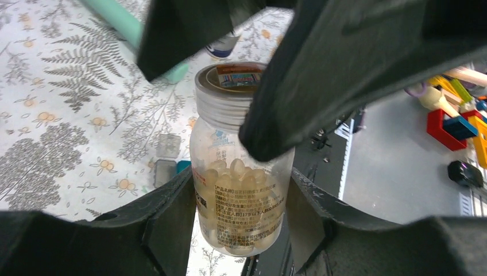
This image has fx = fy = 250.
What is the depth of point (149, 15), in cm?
10.0
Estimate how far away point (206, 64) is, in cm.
43.3
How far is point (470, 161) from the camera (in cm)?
63.8
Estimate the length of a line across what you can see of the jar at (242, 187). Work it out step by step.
Physical span: about 9.1 cm
Endpoints: (242, 62), (242, 256)
Span in the image = 256 - 62 = 194 px
